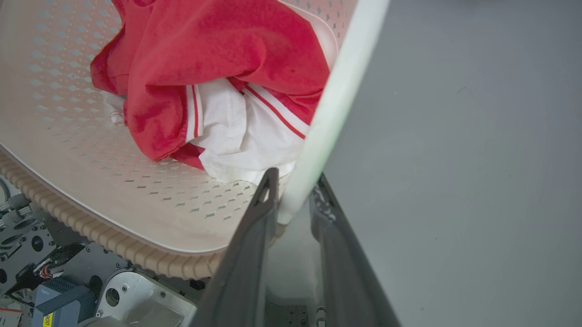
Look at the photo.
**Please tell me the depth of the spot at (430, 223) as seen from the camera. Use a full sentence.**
From where the picture was taken, the spot at (430, 223) is about 425 millimetres away.

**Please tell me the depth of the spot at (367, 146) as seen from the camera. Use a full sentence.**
From where the picture was taken, the spot at (367, 146) is about 440 millimetres away.

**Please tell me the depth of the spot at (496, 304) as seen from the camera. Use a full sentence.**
From where the picture was taken, the spot at (496, 304) is about 409 millimetres away.

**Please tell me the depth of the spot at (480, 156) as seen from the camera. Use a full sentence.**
From where the picture was taken, the spot at (480, 156) is about 426 millimetres away.

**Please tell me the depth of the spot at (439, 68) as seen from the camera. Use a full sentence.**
From where the picture was taken, the spot at (439, 68) is about 439 millimetres away.

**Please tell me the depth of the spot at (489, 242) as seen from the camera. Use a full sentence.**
From where the picture was taken, the spot at (489, 242) is about 416 millimetres away.

